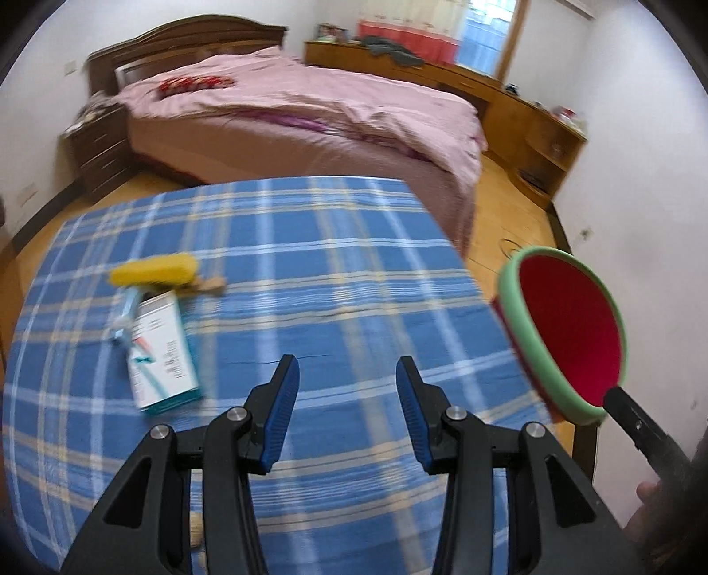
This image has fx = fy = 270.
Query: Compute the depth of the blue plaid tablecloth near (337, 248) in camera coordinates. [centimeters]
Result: 27.2
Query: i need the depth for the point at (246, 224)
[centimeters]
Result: 27.5
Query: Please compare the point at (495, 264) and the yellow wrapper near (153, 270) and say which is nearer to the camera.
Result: yellow wrapper near (153, 270)
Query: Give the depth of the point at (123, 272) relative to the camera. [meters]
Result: 0.161
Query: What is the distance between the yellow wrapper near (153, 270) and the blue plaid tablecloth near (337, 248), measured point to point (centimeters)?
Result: 17.5
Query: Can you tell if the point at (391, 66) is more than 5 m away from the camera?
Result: no
